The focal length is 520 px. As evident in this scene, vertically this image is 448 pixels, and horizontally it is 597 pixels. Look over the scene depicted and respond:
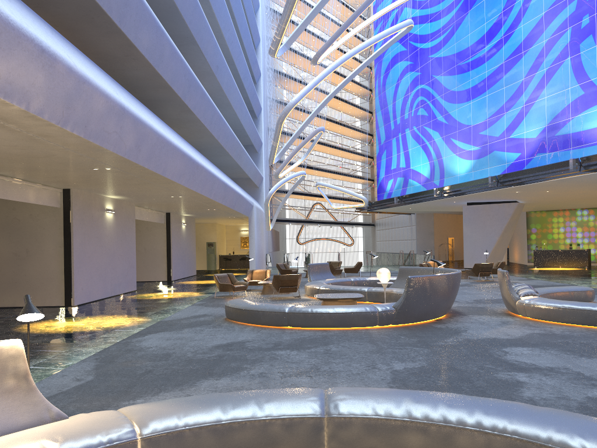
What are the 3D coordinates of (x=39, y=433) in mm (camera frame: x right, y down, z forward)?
(-1689, 1254, 3375)

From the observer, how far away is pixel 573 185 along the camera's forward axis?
947 inches

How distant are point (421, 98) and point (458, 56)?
4.42 meters

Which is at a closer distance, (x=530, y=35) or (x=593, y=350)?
(x=593, y=350)

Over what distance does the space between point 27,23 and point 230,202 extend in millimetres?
17177

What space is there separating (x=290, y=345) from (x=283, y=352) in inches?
23.6

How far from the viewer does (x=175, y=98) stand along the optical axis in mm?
17643

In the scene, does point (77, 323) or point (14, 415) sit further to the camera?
point (77, 323)

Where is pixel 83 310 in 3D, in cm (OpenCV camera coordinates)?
(-582, 187, 1400)

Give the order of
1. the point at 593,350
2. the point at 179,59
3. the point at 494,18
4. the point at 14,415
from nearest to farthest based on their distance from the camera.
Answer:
1. the point at 14,415
2. the point at 593,350
3. the point at 179,59
4. the point at 494,18

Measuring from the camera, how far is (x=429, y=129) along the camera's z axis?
3286 centimetres

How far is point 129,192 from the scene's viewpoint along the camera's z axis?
16487 millimetres

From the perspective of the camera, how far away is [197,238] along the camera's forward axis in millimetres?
38426

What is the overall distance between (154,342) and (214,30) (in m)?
19.2

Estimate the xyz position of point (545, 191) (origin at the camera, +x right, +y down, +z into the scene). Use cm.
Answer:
(1264, -255, 2639)

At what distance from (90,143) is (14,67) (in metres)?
2.76

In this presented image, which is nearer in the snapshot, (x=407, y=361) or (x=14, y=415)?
(x=14, y=415)

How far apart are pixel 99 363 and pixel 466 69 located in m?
27.4

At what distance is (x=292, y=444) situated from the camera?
3.85 meters

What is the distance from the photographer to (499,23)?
26.2 metres

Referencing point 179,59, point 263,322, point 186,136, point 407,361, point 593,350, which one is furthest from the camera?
point 186,136

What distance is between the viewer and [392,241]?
52521 millimetres

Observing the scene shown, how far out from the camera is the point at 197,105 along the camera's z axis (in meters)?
16.7
